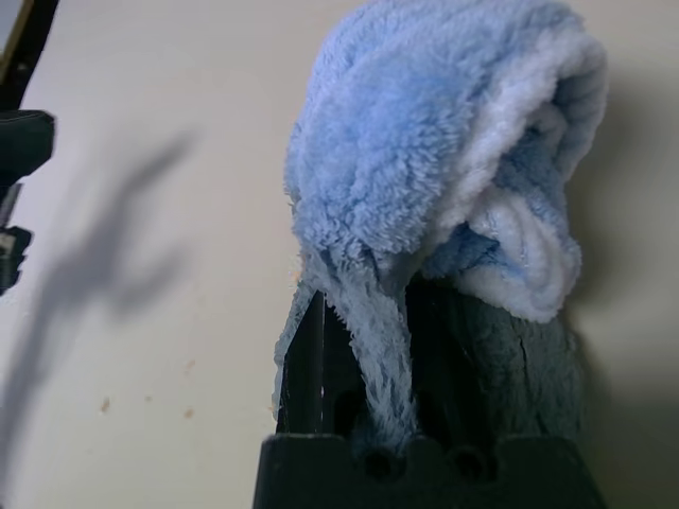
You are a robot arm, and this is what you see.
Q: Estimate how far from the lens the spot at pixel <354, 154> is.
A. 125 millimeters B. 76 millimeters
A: B
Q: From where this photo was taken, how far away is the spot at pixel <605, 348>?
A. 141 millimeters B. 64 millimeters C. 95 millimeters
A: C
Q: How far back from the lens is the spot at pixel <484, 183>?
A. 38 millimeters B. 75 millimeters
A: B
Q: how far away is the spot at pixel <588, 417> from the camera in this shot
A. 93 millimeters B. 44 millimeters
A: A
